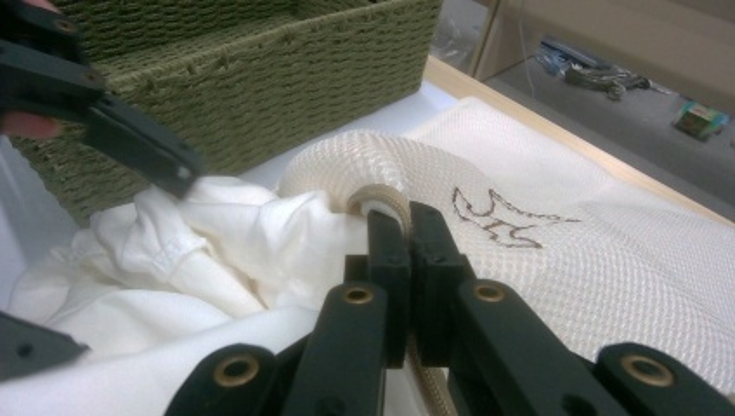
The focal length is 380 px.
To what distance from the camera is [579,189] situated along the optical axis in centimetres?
36.1

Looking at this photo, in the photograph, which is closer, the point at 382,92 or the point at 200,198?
the point at 200,198

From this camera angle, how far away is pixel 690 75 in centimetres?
127.8

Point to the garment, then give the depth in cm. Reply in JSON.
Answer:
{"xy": [234, 241], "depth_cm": 17.1}

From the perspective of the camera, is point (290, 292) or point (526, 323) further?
point (290, 292)

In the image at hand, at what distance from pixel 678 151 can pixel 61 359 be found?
7.105 feet

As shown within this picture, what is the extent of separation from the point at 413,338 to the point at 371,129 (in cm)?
33.6

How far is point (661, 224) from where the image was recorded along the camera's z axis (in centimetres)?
33.4

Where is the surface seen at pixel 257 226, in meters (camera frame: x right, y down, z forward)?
(-0.048, 0.008, 0.166)

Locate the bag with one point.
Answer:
[555,260]

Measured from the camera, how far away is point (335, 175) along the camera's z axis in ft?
0.55

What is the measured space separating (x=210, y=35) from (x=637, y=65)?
151.9 centimetres

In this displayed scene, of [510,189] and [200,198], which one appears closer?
[200,198]

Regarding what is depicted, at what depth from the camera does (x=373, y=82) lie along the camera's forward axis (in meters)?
0.39

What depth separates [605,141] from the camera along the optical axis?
1652mm

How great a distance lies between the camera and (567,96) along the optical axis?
184.6 centimetres

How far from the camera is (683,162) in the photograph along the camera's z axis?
161.5cm

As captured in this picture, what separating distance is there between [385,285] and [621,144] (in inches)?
77.07

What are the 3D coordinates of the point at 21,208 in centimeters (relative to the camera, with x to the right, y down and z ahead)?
(-27.2, 0.0, 29.5)
